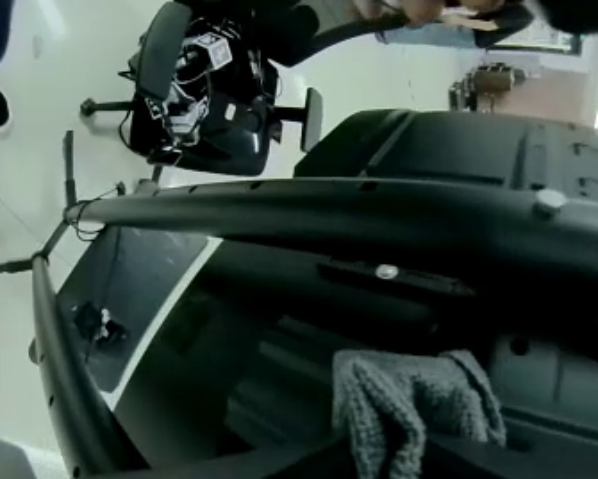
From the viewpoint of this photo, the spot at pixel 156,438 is 21.7 centimeters away.
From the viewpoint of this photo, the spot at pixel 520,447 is 6.3 centimeters away.
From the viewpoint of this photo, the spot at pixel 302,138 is 95.7 centimeters away.
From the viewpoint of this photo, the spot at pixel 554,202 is 8.1 centimeters away.
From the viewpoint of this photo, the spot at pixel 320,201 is 15.5 centimeters away.
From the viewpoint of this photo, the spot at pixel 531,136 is 19.4 centimeters away.
